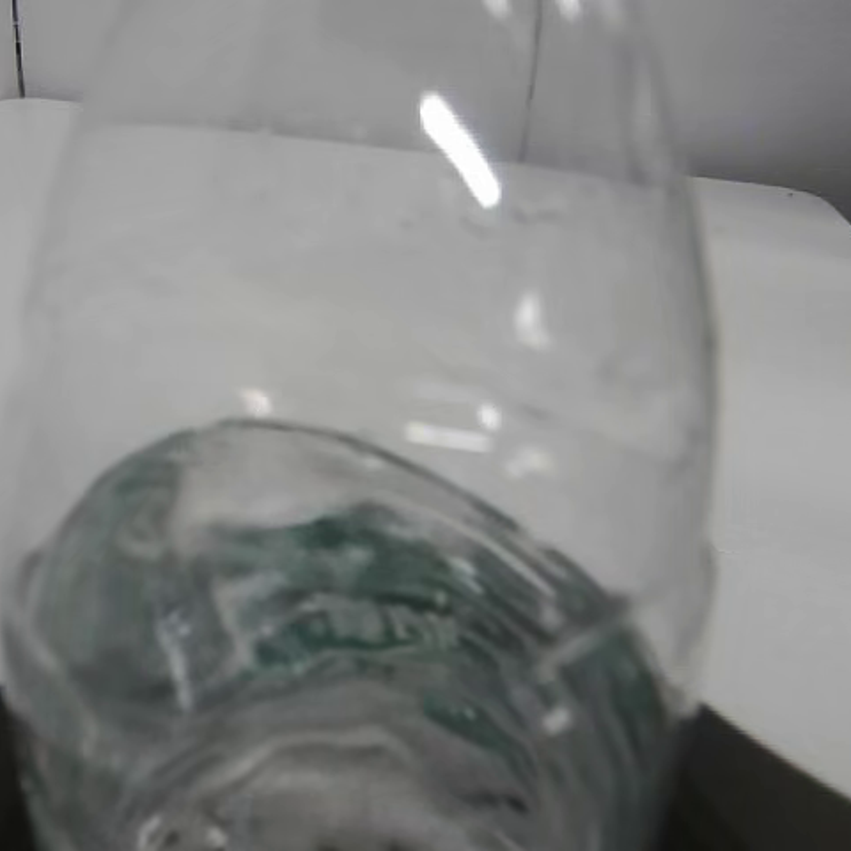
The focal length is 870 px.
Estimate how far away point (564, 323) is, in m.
0.386
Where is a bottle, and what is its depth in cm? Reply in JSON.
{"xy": [300, 355], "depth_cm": 33.6}
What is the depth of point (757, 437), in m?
0.310
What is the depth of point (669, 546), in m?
0.257
